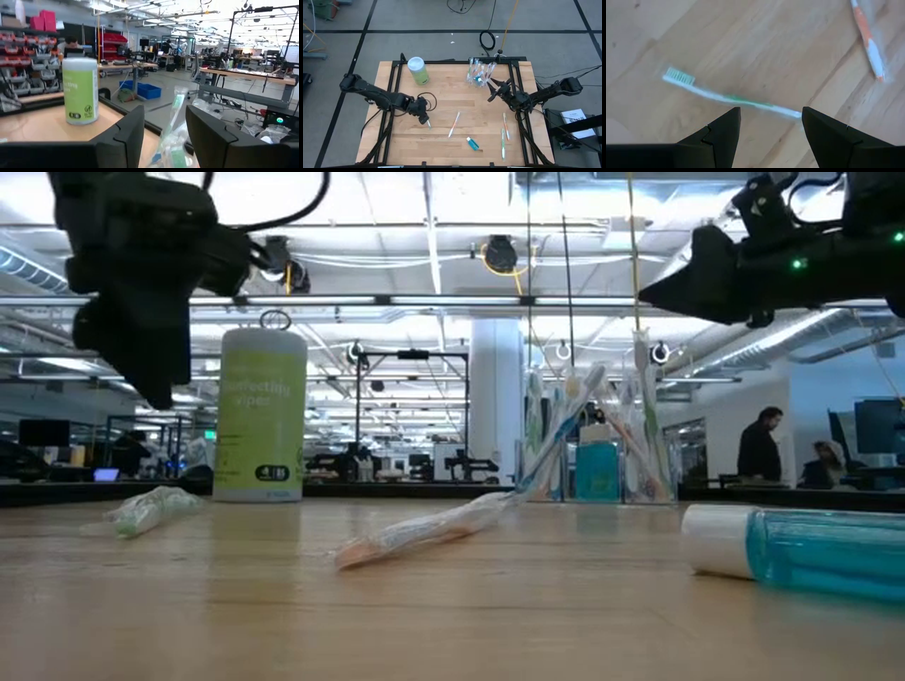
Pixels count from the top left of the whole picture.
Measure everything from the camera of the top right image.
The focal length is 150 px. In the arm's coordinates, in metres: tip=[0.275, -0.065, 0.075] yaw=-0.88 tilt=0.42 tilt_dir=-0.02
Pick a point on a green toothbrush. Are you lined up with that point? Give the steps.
Green toothbrush: at (729, 99)
Going straight down, the gripper lands at: (745, 98)
Error right in the picture ~ -0.020 m
Error up in the picture ~ 0.000 m
Picture right, in the arm's axes = (cos(yaw), sin(yaw)) = (cos(-0.88), sin(-0.88)) = (0.637, -0.771)
Picture up, in the arm's axes = (-sin(yaw), cos(yaw)) = (0.771, 0.637)
Move = error right * picture right + error up * picture up = -0.020 * (0.637, -0.771) + 0.000 * (0.771, 0.637) = (-0.013, 0.015) m
Goal = tip + move = (0.275, -0.065) + (-0.013, 0.015) = (0.262, -0.050) m
Distance to move = sqrt((-0.013)**2 + 0.015**2) = 0.01985 m
Lined up (within 0.02 m)? 0.01985 < 0.02, so yes
